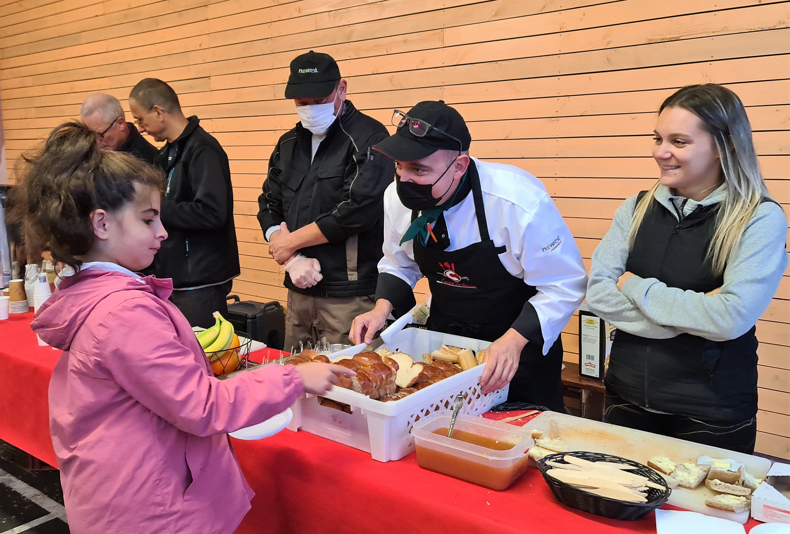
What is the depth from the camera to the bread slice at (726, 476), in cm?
137.8
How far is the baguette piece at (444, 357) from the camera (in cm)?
198.5
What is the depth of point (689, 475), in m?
1.42
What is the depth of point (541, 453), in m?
1.52
